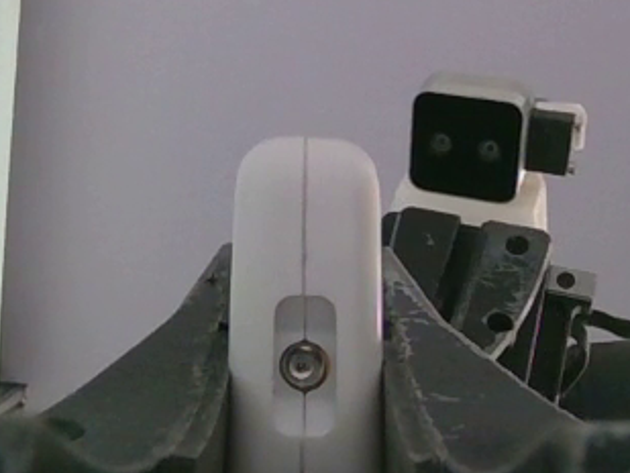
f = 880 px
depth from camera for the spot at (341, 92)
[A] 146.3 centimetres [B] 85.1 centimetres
B
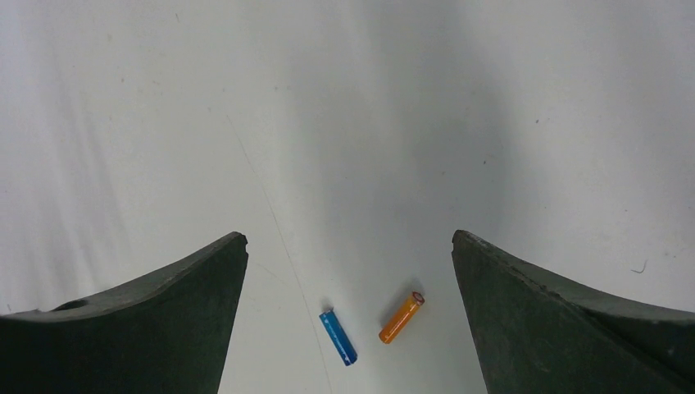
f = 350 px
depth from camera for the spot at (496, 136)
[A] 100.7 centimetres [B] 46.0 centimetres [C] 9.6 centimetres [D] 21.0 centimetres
D
